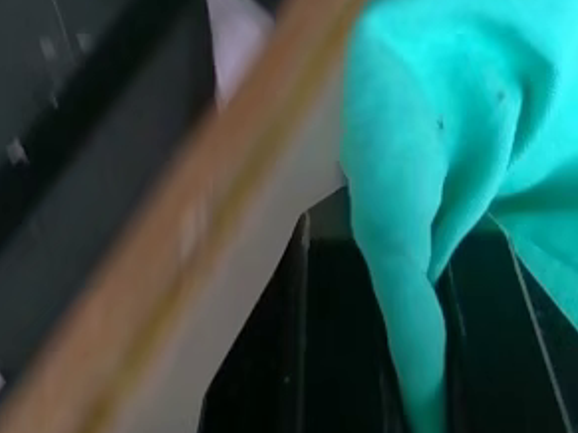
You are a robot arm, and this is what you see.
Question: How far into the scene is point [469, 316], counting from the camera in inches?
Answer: I'd say 2.7 in.

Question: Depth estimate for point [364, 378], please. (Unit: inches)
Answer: It's about 2.5 in away.

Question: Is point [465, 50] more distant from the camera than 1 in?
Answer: Yes

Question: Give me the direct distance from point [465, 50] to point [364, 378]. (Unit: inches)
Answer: Roughly 1.4 in.

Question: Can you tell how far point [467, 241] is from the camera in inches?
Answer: 2.9 in.

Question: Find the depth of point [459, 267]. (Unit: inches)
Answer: Estimated at 2.8 in.

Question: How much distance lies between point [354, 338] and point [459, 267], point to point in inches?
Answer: About 0.5 in apart.

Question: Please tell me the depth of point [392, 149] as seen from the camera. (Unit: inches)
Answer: It's roughly 2.8 in from the lens.

